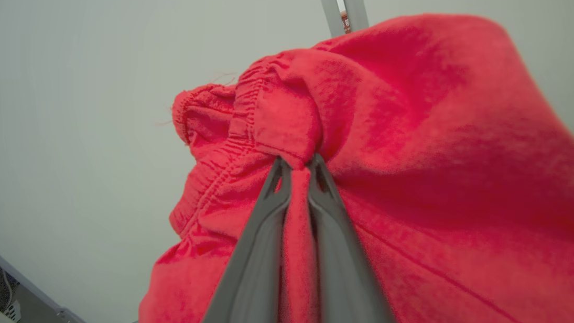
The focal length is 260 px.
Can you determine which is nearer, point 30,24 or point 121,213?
point 30,24

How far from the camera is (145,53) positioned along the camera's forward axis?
502 mm

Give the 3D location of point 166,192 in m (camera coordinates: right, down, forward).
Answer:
(-0.304, 0.077, 0.652)

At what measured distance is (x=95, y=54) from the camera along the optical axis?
491 mm

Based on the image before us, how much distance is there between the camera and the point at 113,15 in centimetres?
46.4

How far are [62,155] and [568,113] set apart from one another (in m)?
1.33

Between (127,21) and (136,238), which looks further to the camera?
(136,238)

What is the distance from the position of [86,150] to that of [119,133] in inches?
3.68

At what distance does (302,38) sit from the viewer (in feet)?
1.71

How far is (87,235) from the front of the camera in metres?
0.69

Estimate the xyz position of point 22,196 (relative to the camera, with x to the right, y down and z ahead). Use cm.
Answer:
(-65.6, 8.8, 61.2)

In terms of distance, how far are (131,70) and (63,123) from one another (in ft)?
0.67

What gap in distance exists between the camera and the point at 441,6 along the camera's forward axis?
1.694 feet

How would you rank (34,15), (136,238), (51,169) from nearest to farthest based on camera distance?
(34,15) < (51,169) < (136,238)

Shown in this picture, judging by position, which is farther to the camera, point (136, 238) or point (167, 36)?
point (136, 238)

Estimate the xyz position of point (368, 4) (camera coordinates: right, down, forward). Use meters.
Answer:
(0.168, -0.325, 0.506)

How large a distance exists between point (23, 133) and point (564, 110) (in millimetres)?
1370

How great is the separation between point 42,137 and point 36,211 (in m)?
0.22

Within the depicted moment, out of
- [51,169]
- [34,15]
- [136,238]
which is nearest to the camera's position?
[34,15]

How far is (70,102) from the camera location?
1.730ft

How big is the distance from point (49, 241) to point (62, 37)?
1.794 ft

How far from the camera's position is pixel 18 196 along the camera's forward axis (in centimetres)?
61.1

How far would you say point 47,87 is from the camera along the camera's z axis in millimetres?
507
